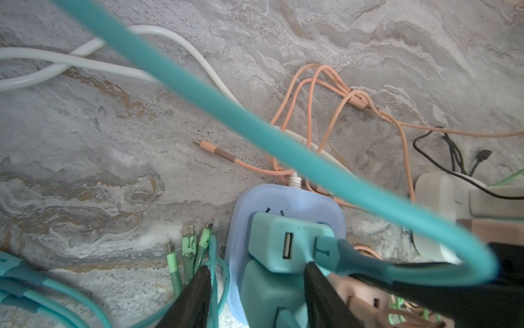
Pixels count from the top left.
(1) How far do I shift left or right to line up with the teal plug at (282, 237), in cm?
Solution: right 1.5 cm
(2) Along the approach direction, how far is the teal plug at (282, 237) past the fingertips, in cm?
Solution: 1.6 cm
